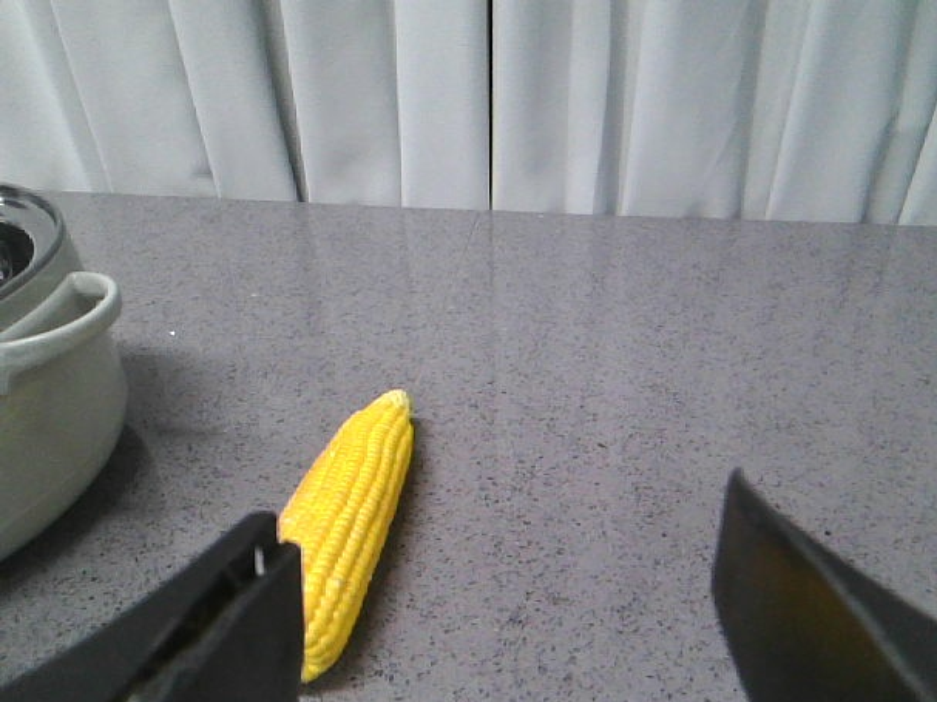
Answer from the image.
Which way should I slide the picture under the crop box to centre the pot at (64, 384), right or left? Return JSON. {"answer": "right"}
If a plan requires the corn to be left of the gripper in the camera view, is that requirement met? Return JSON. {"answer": "yes"}
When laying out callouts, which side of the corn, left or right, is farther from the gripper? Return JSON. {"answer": "left"}
